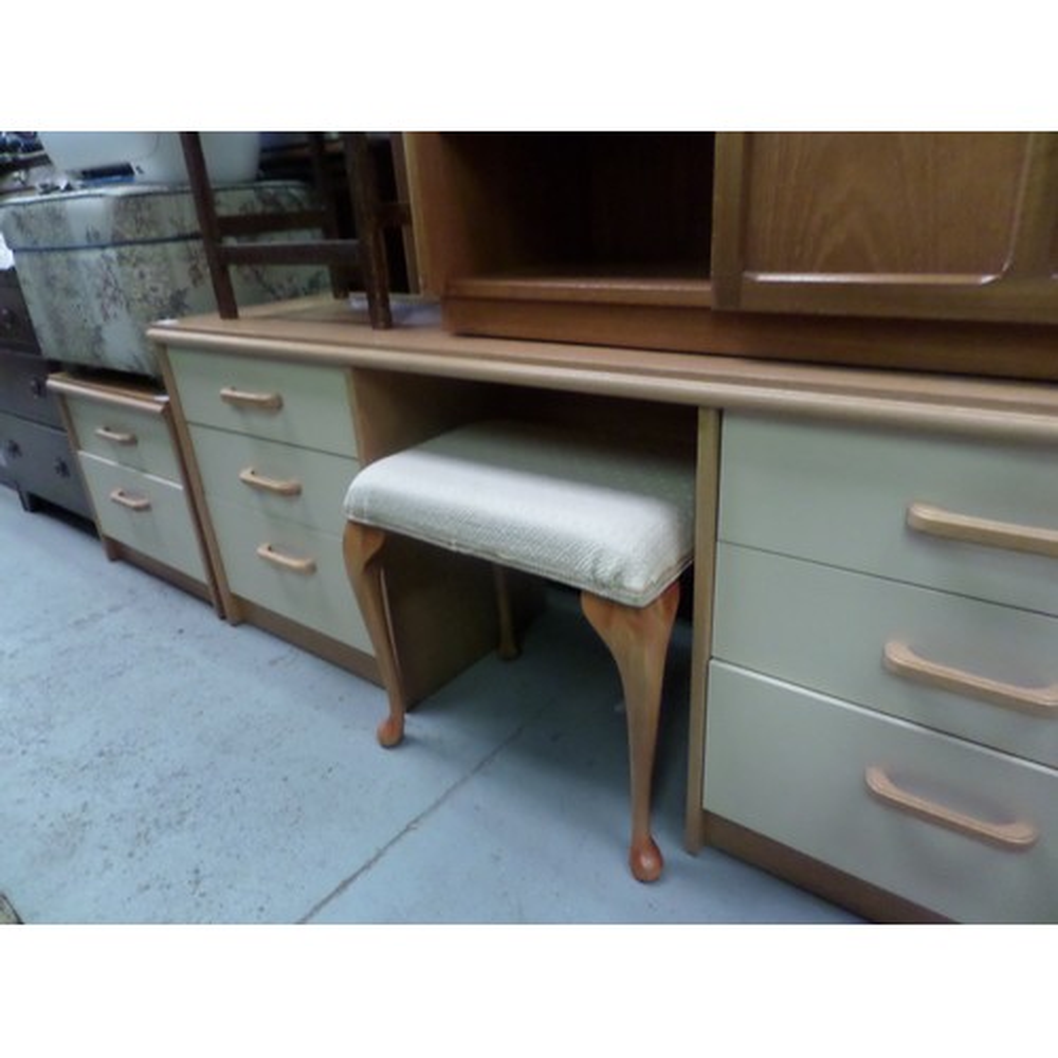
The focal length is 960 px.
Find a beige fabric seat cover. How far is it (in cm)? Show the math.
Position in the image: (540, 506)
Endpoints: (358, 477), (692, 527)
Size in the image = √((692 - 358)² + (527 - 477)²) = 338 px
Physical size ≈ 45.1 cm
Distance from the camera = focal length × physical size / size in the image = 960 × 45.1 / 338 = 128.1 cm
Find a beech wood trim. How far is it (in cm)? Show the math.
Position in the image: (701, 616)
Endpoints: (692, 849), (709, 409)
Size in the image = √((709 - 692)² + (849 - 409)²) = 440 px
Physical size ≈ 52.5 cm
Distance from the camera = focal length × physical size / size in the image = 960 × 52.5 / 440 = 114.5 cm
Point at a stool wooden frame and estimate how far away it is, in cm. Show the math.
Position in the image: (614, 631)
Endpoints: (348, 568), (657, 728)
Size in the image = √((657 - 348)² + (728 - 568)²) = 348 px
Physical size ≈ 44.2 cm
Distance from the camera = focal length × physical size / size in the image = 960 × 44.2 / 348 = 121.9 cm
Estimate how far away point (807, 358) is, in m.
1.111
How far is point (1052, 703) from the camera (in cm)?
97.8
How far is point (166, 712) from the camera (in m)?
1.760
